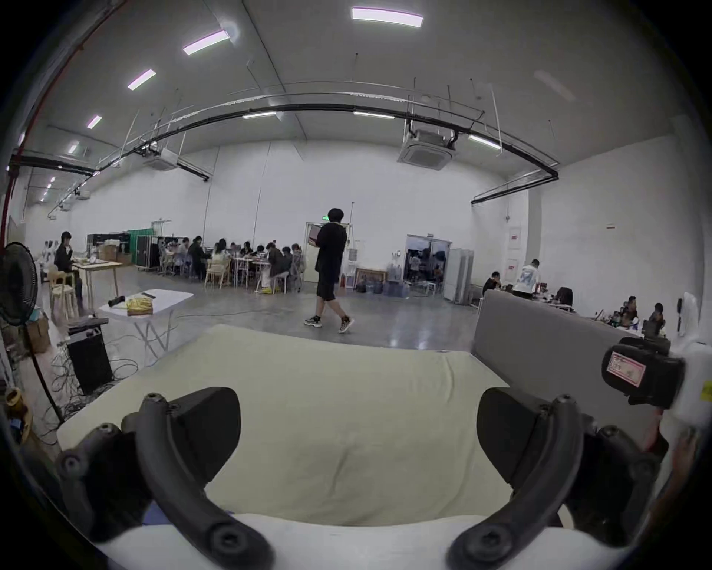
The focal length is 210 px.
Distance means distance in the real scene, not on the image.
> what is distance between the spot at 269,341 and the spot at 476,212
8.19 m
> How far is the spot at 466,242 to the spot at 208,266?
8.27 m
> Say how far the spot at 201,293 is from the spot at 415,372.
4.58 m
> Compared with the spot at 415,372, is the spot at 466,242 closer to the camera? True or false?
false
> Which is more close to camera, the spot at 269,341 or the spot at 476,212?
the spot at 269,341
